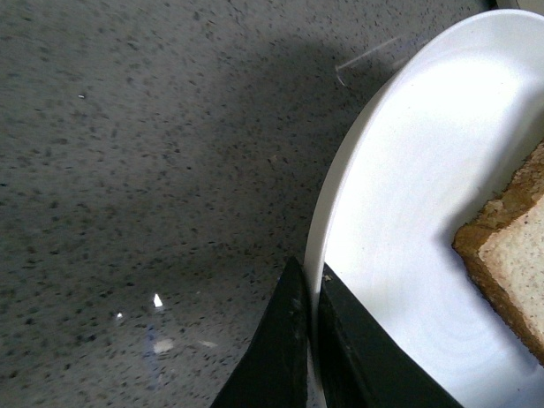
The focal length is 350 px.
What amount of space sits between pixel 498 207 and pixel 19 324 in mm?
190

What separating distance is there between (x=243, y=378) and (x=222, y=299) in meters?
0.102

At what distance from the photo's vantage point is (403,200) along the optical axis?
0.130 metres

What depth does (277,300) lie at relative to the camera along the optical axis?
0.081 meters

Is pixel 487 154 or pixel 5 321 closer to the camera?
pixel 5 321

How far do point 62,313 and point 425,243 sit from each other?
0.140 meters

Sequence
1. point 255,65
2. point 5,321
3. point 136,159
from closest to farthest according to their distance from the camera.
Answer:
point 5,321 → point 136,159 → point 255,65

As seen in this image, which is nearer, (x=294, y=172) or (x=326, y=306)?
(x=326, y=306)

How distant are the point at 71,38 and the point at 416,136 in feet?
0.440

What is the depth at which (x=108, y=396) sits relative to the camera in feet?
0.437

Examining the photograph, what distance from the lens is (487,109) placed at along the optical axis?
14.8 cm

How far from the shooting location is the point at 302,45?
192 millimetres

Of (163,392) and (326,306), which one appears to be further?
(163,392)

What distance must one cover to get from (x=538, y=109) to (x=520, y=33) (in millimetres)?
49

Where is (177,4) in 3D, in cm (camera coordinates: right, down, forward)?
(-4.2, -8.8, 15.5)

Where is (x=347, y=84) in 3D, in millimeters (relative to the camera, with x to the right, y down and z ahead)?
(45, -71, 209)

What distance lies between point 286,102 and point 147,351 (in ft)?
0.442

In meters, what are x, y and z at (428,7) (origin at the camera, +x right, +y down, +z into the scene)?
(0.115, -0.144, 0.257)

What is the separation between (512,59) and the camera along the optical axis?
14.2 cm

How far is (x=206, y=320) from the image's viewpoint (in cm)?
15.6

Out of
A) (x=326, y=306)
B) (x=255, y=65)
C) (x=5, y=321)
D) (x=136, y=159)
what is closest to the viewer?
(x=326, y=306)

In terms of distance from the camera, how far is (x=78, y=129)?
0.131 meters

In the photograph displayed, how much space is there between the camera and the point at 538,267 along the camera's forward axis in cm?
14.9
